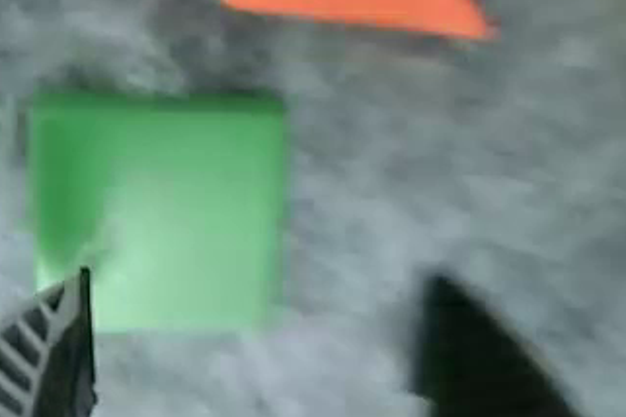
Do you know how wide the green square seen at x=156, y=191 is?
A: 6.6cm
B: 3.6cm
B
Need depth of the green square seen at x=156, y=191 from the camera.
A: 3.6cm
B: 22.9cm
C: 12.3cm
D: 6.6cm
C
